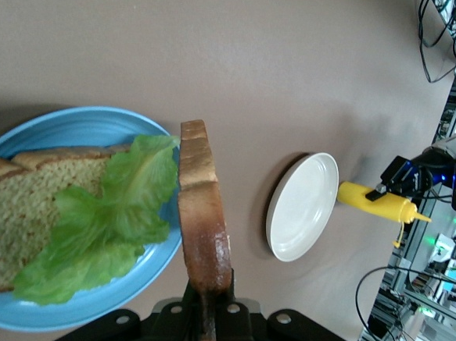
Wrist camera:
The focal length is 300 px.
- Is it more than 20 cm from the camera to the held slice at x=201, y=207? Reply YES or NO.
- NO.
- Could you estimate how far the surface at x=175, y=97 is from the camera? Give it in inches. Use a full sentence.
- The surface at x=175, y=97 is at a depth of 12.0 in.
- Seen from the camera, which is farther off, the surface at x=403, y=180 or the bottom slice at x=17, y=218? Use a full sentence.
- When the surface at x=403, y=180 and the bottom slice at x=17, y=218 are compared by camera distance, the farther is the surface at x=403, y=180.
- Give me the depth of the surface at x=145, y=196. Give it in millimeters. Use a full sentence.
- The surface at x=145, y=196 appears at a camera distance of 265 mm.
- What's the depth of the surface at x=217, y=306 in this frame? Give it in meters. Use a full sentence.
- The distance from the camera to the surface at x=217, y=306 is 0.122 m.
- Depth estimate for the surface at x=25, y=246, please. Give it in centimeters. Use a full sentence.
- The distance between the lens and the surface at x=25, y=246 is 22.3 cm.
